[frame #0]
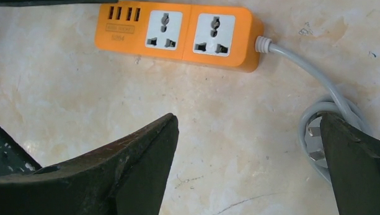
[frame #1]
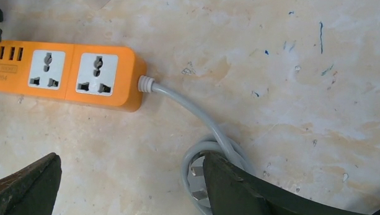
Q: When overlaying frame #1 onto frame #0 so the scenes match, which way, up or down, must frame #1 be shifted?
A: Up.
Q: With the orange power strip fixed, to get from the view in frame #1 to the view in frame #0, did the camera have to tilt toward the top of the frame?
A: No.
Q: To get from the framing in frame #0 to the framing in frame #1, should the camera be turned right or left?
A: Right.
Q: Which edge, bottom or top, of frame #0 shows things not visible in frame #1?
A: Bottom.
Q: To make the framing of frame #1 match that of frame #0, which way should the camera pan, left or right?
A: Left.
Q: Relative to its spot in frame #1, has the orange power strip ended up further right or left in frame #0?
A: Right.
